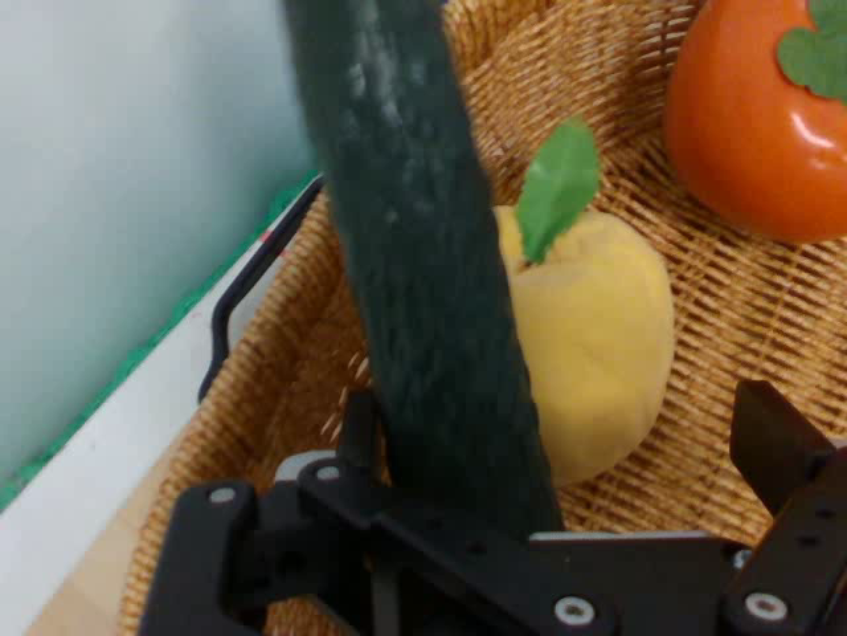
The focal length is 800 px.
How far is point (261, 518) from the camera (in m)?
0.132
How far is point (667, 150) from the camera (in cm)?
26.3
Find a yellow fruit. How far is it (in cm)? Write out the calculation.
Pixel: (596, 305)
Endpoints: (576, 224), (624, 456)
Span in pixels = √((624 − 576)² + (456 − 224)²) = 237 px
True span ≈ 6.3 cm
Depth = focal length × true span / span in pixels = 800 × 6.3 / 237 = 21.3 cm
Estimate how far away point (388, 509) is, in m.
0.119
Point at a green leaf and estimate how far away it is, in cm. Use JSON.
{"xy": [563, 175], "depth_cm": 20.9}
